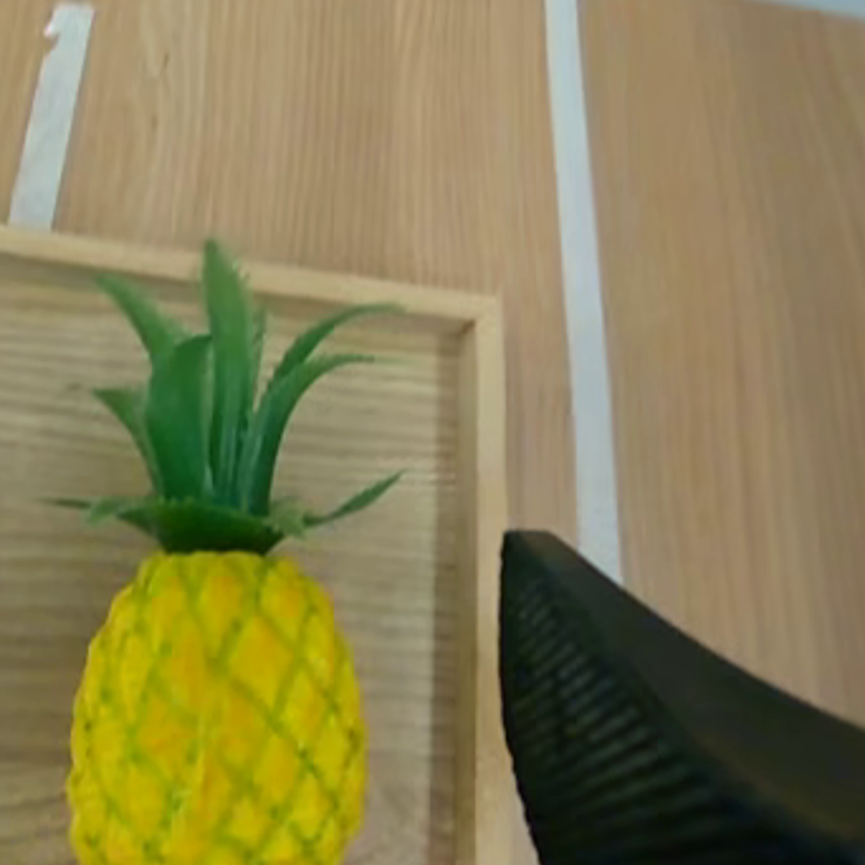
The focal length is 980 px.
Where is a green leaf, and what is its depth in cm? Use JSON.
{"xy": [173, 413], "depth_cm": 19.8}
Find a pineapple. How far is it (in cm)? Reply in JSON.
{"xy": [218, 737], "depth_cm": 16.9}
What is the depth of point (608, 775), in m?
0.079
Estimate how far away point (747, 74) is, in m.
0.352
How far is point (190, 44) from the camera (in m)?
0.310
